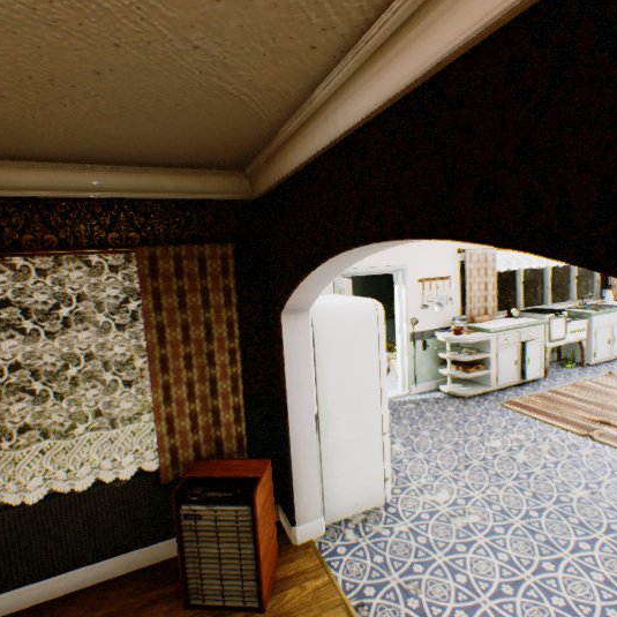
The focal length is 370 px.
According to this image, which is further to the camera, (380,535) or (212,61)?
(380,535)

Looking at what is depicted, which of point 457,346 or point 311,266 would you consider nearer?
point 311,266

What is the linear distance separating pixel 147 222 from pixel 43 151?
2.52 ft

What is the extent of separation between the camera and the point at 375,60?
4.33ft

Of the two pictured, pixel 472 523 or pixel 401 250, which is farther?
pixel 401 250

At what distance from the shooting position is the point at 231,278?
3090 millimetres

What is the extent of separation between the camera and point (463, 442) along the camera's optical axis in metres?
4.77

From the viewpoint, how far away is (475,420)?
5.36 meters

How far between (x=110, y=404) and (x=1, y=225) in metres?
1.51

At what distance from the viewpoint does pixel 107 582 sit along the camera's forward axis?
2996 mm

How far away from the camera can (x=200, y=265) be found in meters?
2.99

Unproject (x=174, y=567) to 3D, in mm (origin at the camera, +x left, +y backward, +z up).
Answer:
(1094, -3091, -2130)

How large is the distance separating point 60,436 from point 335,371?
20.9 feet

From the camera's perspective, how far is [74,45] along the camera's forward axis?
1.27 meters

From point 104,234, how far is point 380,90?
2331 mm

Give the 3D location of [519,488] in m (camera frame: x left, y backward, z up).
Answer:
(-2.17, -3.76, -1.84)

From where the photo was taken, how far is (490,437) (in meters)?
4.83

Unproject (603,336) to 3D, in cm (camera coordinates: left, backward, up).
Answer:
(-609, -746, -57)

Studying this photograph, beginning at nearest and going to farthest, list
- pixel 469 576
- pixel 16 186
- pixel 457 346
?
pixel 16 186
pixel 469 576
pixel 457 346

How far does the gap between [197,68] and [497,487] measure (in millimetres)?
4374

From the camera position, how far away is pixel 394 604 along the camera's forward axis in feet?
8.56

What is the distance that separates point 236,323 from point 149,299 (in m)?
0.70

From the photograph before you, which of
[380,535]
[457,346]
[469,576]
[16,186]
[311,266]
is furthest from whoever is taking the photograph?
[457,346]
